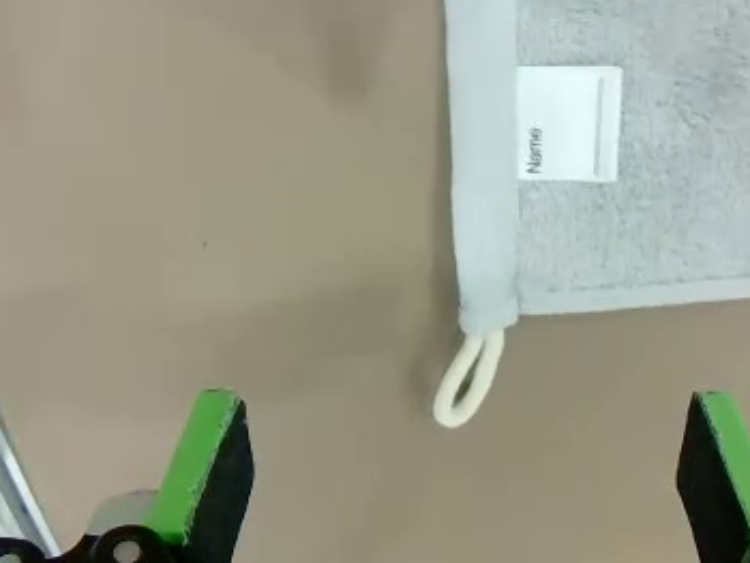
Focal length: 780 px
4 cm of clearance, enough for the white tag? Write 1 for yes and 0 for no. 1
